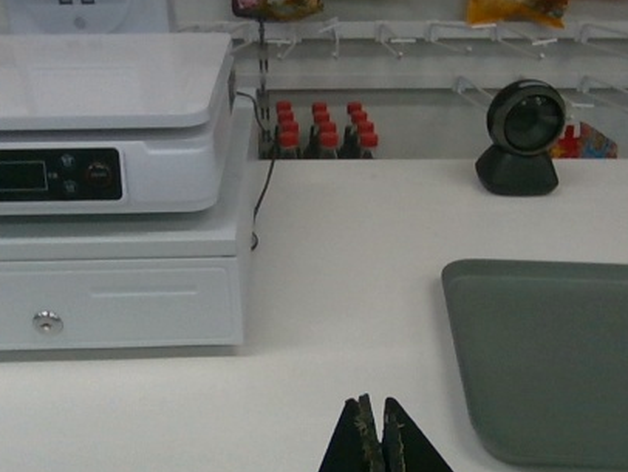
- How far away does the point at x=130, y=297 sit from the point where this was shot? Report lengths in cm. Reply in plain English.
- Roughly 45.7 centimeters from the viewpoint.
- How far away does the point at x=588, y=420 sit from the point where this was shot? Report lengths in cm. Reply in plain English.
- Roughly 42.4 centimeters from the viewpoint.
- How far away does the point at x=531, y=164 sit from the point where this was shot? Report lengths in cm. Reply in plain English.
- Roughly 76.3 centimeters from the viewpoint.
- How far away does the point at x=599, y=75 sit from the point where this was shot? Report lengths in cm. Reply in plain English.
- Roughly 127.4 centimeters from the viewpoint.
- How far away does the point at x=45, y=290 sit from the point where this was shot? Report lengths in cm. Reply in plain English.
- Roughly 45.1 centimeters from the viewpoint.
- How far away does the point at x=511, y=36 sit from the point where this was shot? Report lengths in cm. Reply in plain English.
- Roughly 121.5 centimeters from the viewpoint.
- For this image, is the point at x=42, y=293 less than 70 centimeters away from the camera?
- Yes
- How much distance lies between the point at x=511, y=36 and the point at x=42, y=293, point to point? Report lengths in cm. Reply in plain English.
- Around 104.1 centimeters, point to point.
